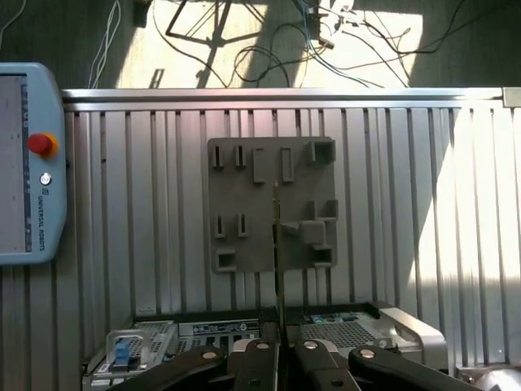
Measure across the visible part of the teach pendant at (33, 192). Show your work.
Real span ≈ 29.3 cm
Endpoints: (33, 63), (33, 263)
Apparent span = 263 - 63 = 200 px
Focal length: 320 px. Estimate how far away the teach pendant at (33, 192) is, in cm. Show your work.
Depth = focal length * real span / apparent span = 320 * 29.3 / 200 = 46.9 cm
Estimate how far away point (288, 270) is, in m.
0.534
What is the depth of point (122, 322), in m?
0.505
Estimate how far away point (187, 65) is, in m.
1.373
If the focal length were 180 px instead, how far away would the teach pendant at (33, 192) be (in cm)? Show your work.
Depth = focal length * real span / apparent span = 180 * 29.3 / 200 = 26.4 cm
